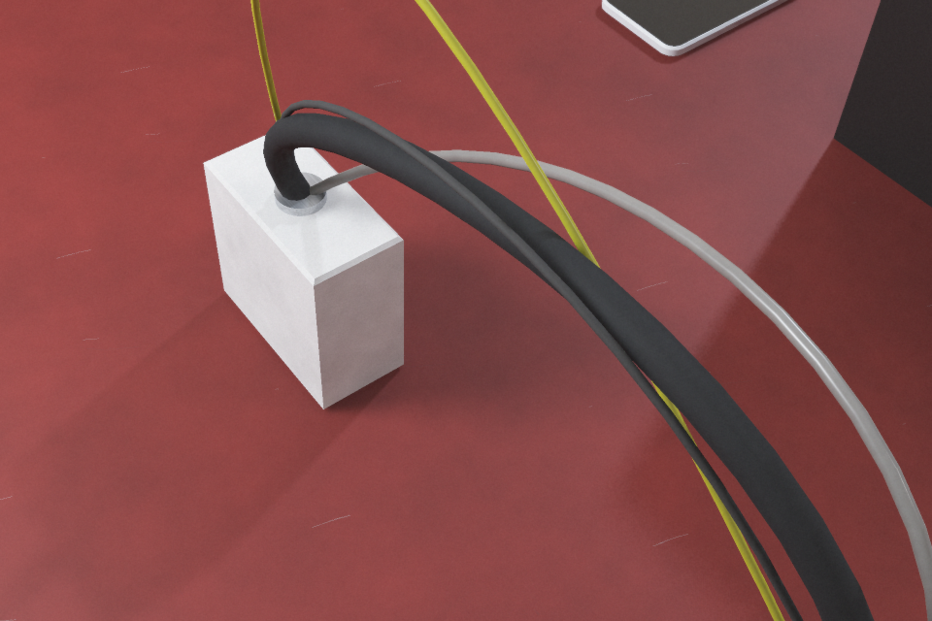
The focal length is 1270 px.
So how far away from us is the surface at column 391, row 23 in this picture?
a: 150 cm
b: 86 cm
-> b
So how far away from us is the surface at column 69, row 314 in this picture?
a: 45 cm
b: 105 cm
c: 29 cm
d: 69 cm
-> d
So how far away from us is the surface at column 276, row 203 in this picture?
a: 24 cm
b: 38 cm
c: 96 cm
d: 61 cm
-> d
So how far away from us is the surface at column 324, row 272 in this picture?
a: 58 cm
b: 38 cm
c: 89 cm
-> a
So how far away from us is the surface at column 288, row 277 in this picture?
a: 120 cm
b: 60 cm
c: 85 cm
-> b
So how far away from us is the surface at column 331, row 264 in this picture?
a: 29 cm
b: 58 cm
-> b
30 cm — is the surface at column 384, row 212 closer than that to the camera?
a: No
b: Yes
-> a
